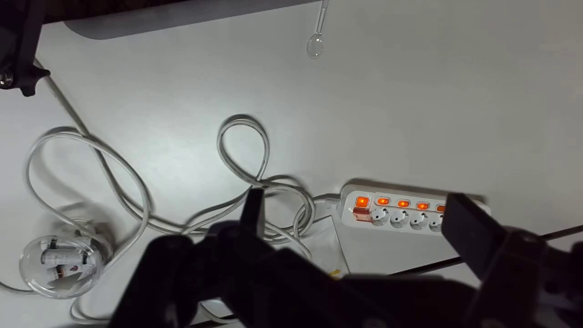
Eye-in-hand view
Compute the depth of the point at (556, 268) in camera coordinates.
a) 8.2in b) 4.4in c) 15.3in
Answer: b
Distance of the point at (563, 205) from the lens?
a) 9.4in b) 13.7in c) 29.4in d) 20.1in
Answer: c
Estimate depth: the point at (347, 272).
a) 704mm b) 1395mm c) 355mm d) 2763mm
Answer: a
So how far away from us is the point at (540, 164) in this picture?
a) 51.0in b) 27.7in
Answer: b
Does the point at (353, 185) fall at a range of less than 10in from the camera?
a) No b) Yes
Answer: a
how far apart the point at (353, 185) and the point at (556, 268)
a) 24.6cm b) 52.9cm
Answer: b
